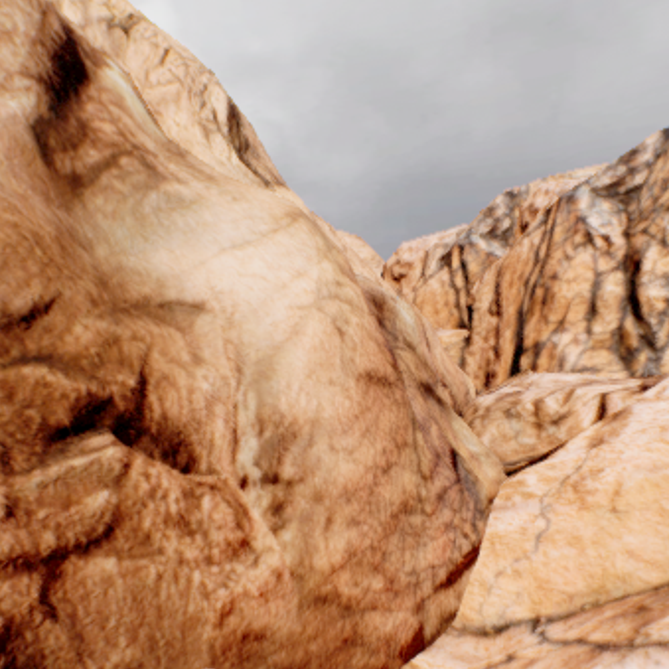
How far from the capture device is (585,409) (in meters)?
12.8

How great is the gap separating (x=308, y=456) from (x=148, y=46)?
13087 millimetres

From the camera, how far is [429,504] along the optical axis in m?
9.30

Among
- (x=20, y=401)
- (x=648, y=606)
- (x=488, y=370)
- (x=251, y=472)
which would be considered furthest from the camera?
(x=488, y=370)

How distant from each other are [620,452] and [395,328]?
4.82 metres

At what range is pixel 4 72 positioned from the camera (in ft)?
25.3

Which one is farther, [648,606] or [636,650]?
[648,606]

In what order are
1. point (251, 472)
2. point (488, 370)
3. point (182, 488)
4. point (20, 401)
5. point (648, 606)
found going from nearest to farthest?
point (20, 401)
point (182, 488)
point (251, 472)
point (648, 606)
point (488, 370)

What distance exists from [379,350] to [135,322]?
3.37 metres

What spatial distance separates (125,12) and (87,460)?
47.4 ft

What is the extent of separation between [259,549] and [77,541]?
6.36ft

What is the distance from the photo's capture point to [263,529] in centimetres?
724

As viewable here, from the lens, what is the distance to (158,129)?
383 inches

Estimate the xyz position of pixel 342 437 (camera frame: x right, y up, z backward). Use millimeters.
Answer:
(130, -1370, -8192)

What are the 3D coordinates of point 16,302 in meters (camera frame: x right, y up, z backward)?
(-2.96, 0.25, -6.39)

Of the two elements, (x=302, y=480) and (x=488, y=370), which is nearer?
(x=302, y=480)

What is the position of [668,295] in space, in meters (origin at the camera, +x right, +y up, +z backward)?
(11.96, 1.37, -21.69)

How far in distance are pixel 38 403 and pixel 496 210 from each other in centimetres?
4136

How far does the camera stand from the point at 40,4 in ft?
28.8

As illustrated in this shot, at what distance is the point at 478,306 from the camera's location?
1375 inches

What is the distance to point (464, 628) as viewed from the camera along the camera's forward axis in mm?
9744

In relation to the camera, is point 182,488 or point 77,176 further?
point 77,176

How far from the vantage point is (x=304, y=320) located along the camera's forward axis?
8.38 meters
